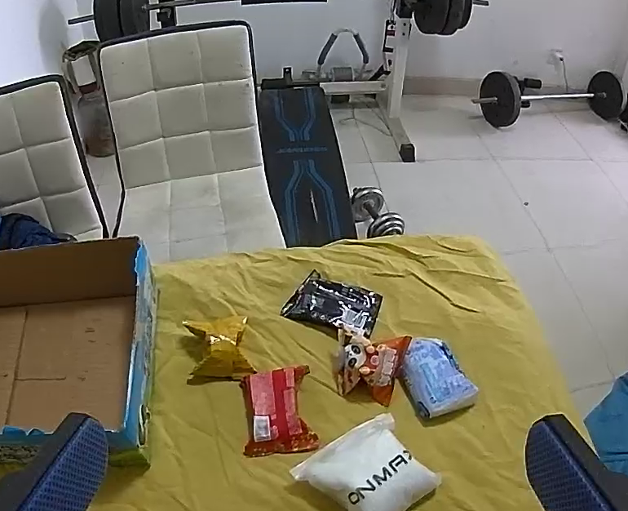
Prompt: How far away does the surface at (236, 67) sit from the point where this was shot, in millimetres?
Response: 1204 millimetres, roughly.

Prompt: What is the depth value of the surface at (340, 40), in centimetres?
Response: I'd estimate 223.1 centimetres.

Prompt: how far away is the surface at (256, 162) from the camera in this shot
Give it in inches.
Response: It's roughly 54.4 inches from the lens.

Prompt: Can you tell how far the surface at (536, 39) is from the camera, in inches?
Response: Estimated at 94.5 inches.

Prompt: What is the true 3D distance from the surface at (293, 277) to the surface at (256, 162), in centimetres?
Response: That's roughly 74.3 centimetres.

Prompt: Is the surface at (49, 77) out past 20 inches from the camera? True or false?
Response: true

